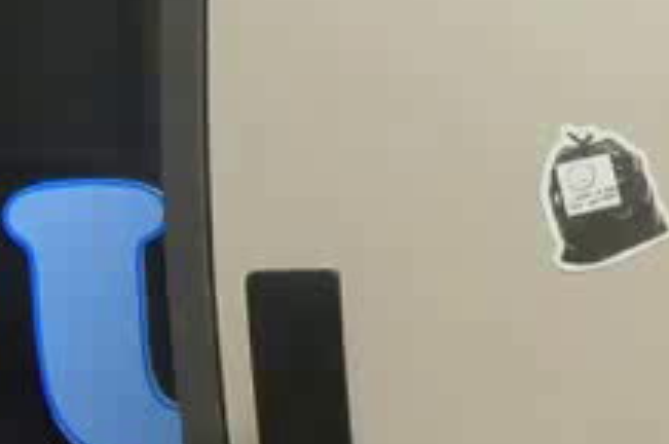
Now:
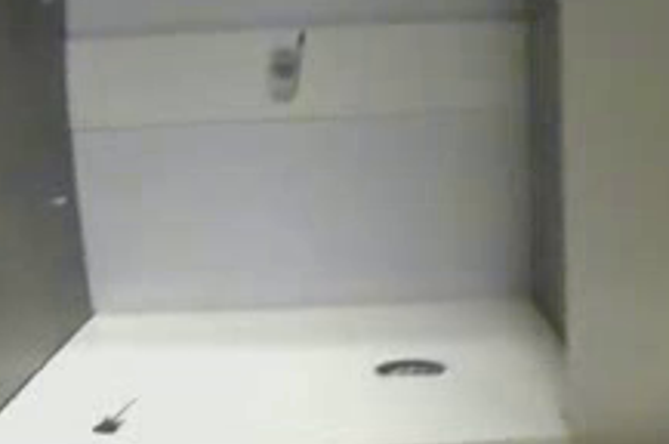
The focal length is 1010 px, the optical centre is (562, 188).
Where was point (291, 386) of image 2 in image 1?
out of view
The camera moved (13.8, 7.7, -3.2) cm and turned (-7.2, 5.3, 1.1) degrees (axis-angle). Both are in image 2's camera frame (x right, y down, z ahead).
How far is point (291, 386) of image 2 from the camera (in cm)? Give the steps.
Same point in image 1: out of view, so can't triangulate
Depth by eye ≈ 55.9 cm
